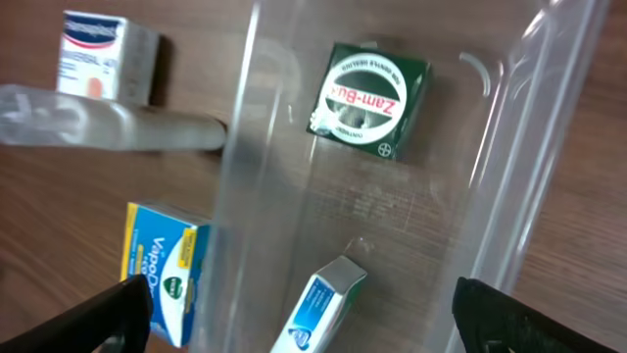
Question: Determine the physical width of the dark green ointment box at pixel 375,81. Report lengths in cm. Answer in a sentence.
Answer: Edge to edge, the dark green ointment box at pixel 375,81 spans 6.3 cm.

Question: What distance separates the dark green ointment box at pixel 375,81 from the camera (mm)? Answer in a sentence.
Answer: From the lens, the dark green ointment box at pixel 375,81 is about 196 mm away.

